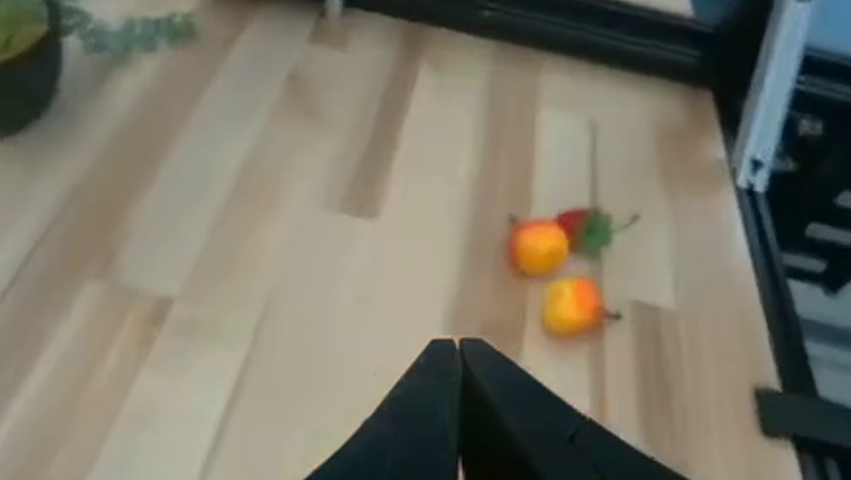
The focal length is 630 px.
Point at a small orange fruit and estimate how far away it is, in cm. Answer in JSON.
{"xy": [540, 243], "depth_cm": 33.7}
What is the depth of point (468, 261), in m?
0.354
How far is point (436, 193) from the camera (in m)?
0.383
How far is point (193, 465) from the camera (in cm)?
26.3
